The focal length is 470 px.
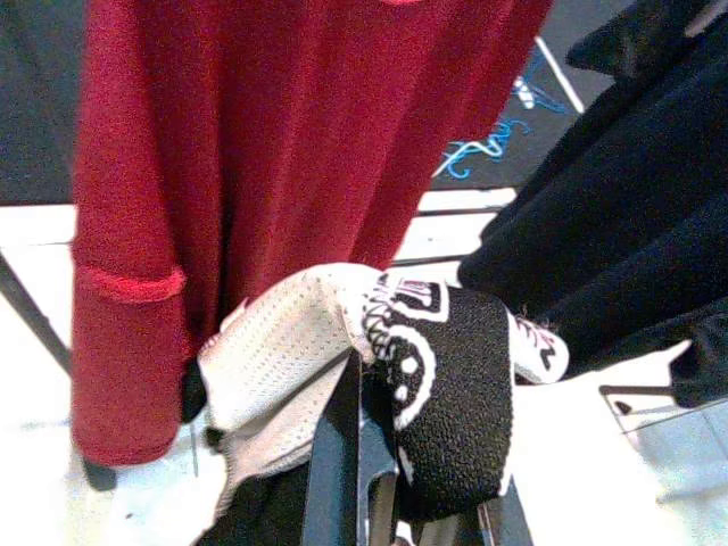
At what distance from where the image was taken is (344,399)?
77 mm

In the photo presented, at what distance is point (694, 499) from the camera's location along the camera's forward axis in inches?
39.64

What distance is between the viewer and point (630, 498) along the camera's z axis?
0.956 m

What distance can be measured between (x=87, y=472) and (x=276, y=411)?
26.20 inches

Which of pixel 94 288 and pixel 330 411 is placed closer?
pixel 330 411

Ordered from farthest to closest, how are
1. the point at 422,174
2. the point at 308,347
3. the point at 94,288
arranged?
1. the point at 422,174
2. the point at 94,288
3. the point at 308,347

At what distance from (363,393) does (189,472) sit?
0.783m

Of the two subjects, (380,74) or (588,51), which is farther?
(588,51)

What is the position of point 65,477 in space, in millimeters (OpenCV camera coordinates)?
(-460, 310, 690)

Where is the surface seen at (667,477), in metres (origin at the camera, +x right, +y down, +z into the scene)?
(0.659, 0.453, 1.011)

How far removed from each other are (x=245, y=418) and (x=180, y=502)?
71.1 centimetres

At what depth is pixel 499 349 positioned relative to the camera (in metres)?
0.073

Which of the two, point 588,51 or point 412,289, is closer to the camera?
point 412,289

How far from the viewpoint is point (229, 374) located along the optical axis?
0.135 metres

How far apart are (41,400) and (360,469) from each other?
2.792 ft

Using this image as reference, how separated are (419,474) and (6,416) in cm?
86.7

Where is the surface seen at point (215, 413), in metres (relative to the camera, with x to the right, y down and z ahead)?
(-0.048, 0.044, 0.143)

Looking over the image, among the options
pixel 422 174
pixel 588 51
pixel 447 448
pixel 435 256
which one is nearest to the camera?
pixel 447 448

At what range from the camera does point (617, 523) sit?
3.015 feet

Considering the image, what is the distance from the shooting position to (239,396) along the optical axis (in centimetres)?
13.5

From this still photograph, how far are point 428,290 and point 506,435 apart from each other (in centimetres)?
2.9

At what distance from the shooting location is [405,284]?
0.281 ft

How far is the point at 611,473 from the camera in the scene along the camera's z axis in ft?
3.182
